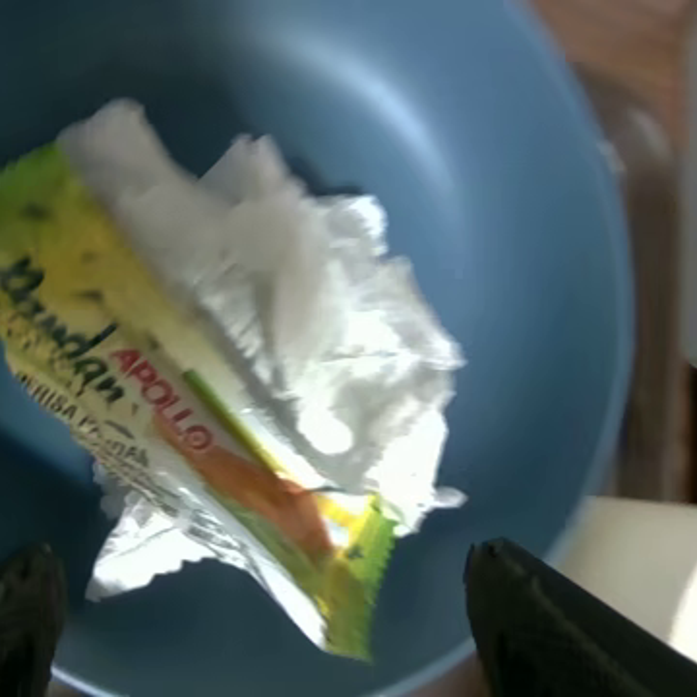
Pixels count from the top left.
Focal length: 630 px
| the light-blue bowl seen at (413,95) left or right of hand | right |
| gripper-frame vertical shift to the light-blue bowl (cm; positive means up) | +5.8 |
